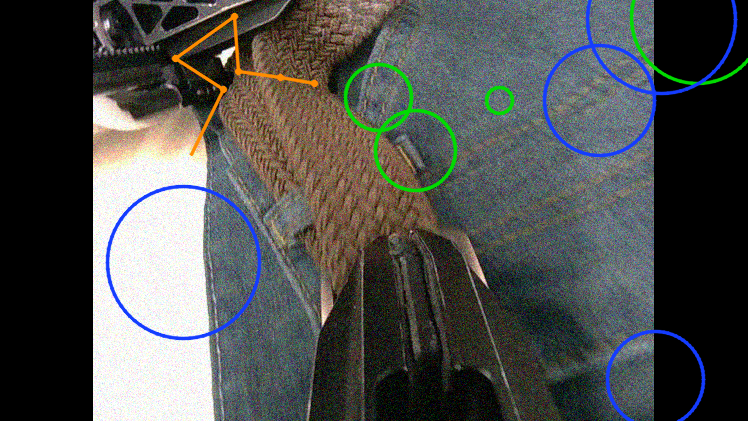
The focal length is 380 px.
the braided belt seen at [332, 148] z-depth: 11.5 cm
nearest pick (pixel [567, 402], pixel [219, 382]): pixel [567, 402]
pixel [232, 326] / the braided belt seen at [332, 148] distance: 7.1 cm
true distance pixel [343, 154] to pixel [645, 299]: 8.5 cm
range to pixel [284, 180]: 12.2 cm
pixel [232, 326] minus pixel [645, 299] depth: 4.7 cm
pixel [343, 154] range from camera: 11.3 cm
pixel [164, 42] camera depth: 13.6 cm
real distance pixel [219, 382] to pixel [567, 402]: 10.4 cm
